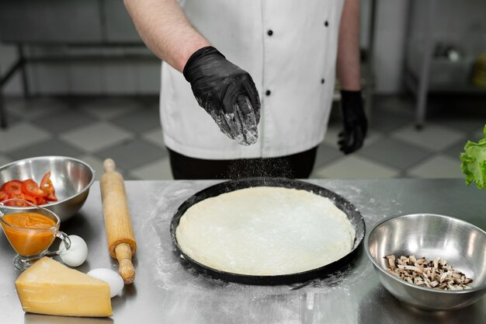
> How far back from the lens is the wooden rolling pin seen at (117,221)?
63.9 in
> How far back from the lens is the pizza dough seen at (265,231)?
65.4 in
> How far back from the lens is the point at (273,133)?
79.0 in
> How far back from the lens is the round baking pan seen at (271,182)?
71.3 in
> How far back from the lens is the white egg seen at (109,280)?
58.1 in
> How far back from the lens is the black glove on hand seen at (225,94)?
62.5 in
